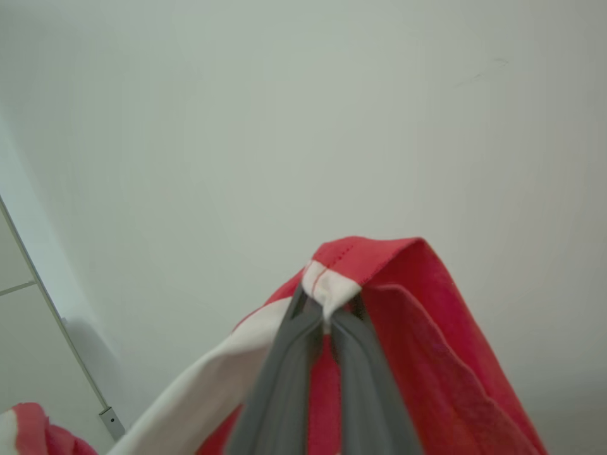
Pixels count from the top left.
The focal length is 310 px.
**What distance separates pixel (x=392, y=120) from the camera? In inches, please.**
17.6 in

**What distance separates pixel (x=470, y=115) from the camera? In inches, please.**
16.2 in

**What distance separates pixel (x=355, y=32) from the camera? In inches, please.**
17.1 in

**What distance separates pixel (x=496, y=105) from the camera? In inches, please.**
15.6 in

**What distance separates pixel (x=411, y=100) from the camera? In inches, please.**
17.0 in

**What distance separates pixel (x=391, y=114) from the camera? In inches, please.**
17.5 in

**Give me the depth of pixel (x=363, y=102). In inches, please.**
17.9 in

